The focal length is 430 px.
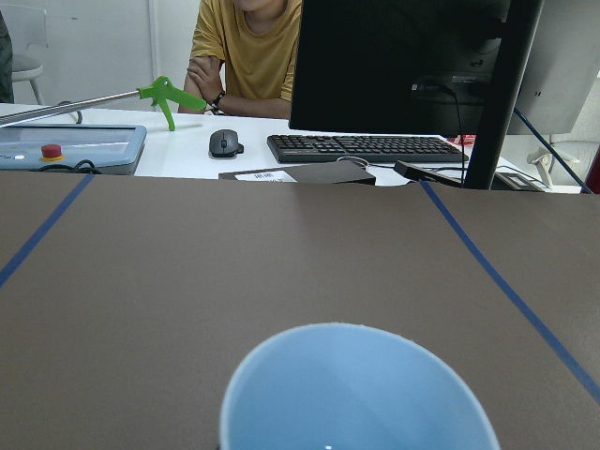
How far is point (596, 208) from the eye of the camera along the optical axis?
0.556m

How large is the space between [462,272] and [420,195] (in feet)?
0.530

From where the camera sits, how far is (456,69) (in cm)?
61.8

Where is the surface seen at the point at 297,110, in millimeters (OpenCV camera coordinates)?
(-4, -159, 607)

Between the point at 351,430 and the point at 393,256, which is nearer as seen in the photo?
the point at 351,430

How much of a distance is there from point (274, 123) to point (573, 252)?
821 mm

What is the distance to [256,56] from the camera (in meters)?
1.230

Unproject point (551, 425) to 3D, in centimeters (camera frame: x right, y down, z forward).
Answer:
(14.7, 11.8, 25.1)

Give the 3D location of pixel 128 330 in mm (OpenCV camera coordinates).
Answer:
(-115, 72, 290)

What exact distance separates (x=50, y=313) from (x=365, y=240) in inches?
10.75

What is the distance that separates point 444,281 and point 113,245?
0.955 feet

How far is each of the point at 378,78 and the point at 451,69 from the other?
109 millimetres

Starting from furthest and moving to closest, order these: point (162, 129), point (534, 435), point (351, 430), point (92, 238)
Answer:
point (162, 129), point (92, 238), point (534, 435), point (351, 430)

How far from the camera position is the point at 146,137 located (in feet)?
3.085

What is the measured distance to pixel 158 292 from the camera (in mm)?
329

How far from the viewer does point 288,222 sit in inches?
17.57

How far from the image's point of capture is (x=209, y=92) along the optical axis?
4.078 feet

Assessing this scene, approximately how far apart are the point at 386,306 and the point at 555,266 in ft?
0.640

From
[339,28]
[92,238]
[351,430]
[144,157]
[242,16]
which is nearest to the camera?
[351,430]

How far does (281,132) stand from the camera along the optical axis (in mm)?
1052

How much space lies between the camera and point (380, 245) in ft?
1.377

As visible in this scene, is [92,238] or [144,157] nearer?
[92,238]

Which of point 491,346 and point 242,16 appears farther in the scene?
point 242,16
